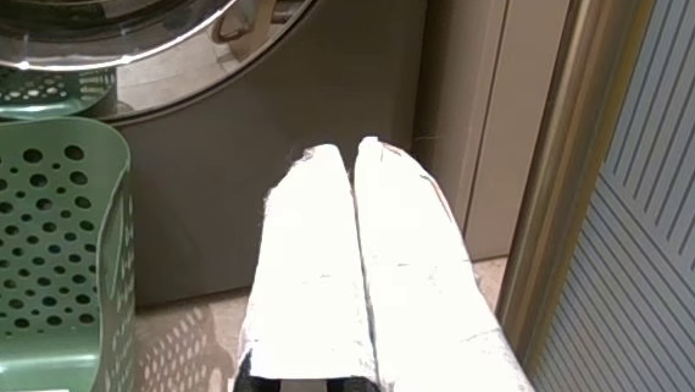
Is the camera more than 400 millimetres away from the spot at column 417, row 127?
yes
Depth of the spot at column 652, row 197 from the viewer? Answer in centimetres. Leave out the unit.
38
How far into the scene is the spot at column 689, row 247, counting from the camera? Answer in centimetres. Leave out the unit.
38
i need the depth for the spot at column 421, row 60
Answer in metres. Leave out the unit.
0.88
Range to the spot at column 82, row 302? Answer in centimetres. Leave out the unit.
86
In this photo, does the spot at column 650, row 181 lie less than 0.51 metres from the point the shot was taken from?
yes
